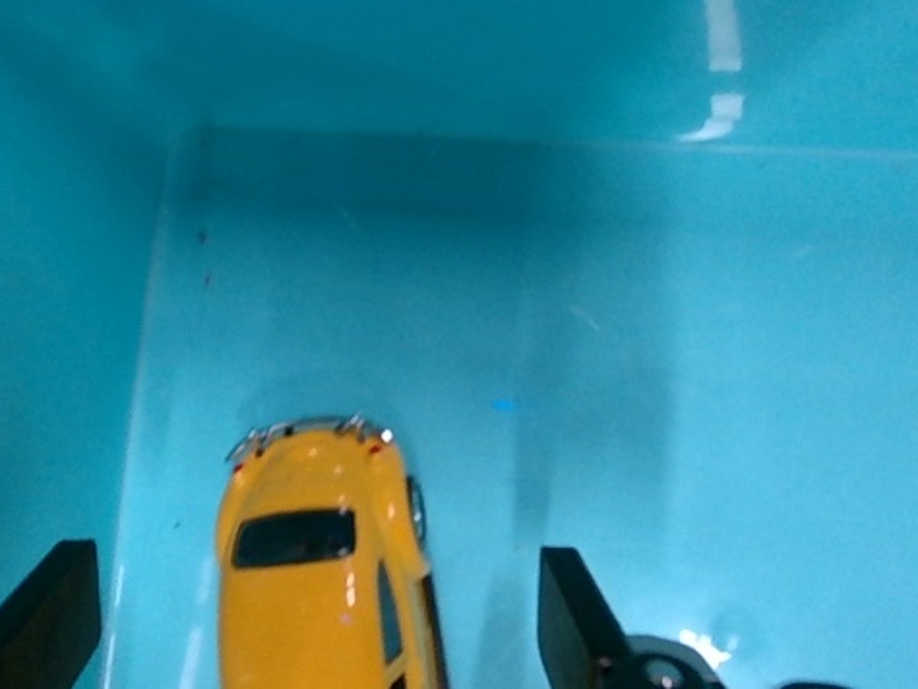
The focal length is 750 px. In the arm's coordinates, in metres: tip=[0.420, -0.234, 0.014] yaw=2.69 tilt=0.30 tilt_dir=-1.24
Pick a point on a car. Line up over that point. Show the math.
Car: at (334, 664)
Going straight down, the gripper lands at: (325, 562)
Gap right in the picture: about 0.008 m
Gap up in the picture: about -0.014 m
Picture right, in the arm's axes = (cos(yaw), sin(yaw)) = (cos(2.69), sin(2.69)) = (-0.900, 0.436)
Picture up, in the arm's axes = (-sin(yaw), cos(yaw)) = (-0.436, -0.900)
Move = gap right * picture right + gap up * picture up = 0.008 * (-0.900, 0.436) + (-0.014) * (-0.436, -0.900) = (-0.001, 0.016) m
Target = tip + move = (0.420, -0.234) + (-0.001, 0.016) = (0.419, -0.218) m
Distance to move = sqrt((-0.001)^2 + 0.016^2) = 0.016 m
Lined up before the move (within 0.02 m)? 0.016 < 0.02, so yes
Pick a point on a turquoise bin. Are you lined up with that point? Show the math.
Turquoise bin: at (552, 149)
Going straight down, the gripper lands at: (325, 562)
Gap right in the picture: about 0.052 m
Gap up in the picture: about 0.095 m
Picture right, in the arm's axes = (cos(yaw), sin(yaw)) = (cos(2.69), sin(2.69)) = (-0.900, 0.436)
Picture up, in the arm's axes = (-sin(yaw), cos(yaw)) = (-0.436, -0.900)
Move = gap right * picture right + gap up * picture up = 0.052 * (-0.900, 0.436) + 0.095 * (-0.436, -0.900) = (-0.088, -0.063) m
Target = tip + move = (0.420, -0.234) + (-0.088, -0.063) = (0.332, -0.297) m
Distance to move = sqrt((-0.088)^2 + (-0.063)^2) = 0.108 m
Lined up (within 0.02 m)? 0.108 >= 0.02, so no
